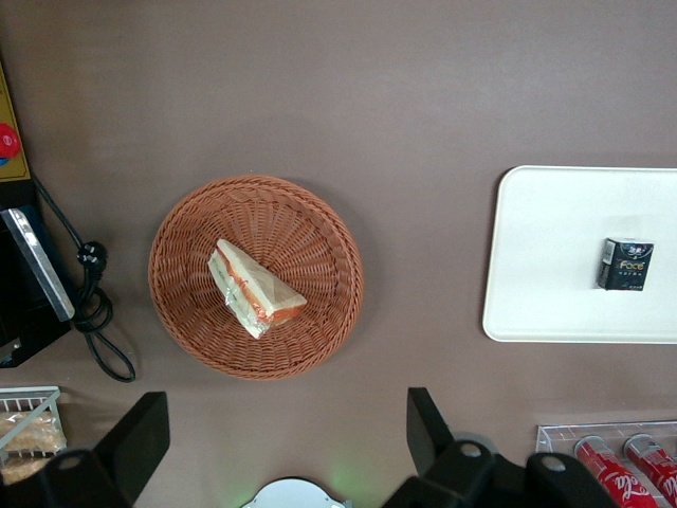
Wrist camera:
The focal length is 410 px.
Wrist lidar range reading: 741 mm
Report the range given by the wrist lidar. 741 mm
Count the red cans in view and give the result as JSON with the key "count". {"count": 2}
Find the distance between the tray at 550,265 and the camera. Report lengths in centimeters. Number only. 61.0
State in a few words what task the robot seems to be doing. Moving food and drink items between containers
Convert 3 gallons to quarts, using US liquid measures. 12 quarts
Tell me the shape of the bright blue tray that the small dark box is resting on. The tray under the small dark box is white, not bright blue, and it is rectangular with rounded corners.
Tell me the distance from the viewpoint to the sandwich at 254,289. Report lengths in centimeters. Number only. 51.9
